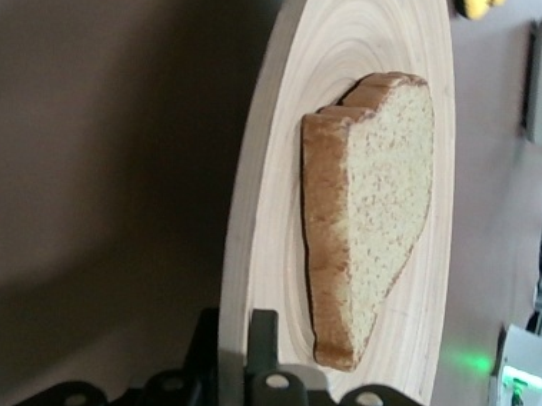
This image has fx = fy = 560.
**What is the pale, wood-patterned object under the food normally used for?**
serving or holding food

**Looking at this photo, what's the depth of the bread @ (375, 197) (millimetres)? Answer in a sentence.**
The bread @ (375, 197) sits about 217 mm away.

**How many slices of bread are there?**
one

**what's the real distance the bread @ (375, 197) to the point at (165, 82)
(in millimetres) Tell me briefly.**
Just about 93 mm.

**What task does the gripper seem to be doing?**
handling a plate of food

